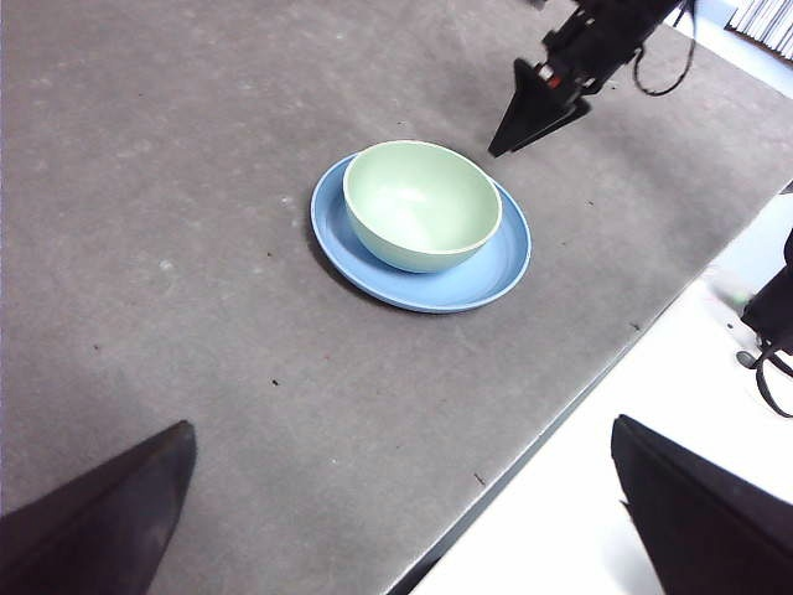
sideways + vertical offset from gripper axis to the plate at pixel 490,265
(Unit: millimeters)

75 millimeters to the right, 79 millimeters down

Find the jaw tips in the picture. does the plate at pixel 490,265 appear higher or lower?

higher

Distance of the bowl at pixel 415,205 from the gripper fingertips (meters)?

around 0.435 meters

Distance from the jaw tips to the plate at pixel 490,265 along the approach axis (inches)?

around 14.9 inches

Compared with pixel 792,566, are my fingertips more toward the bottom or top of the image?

top

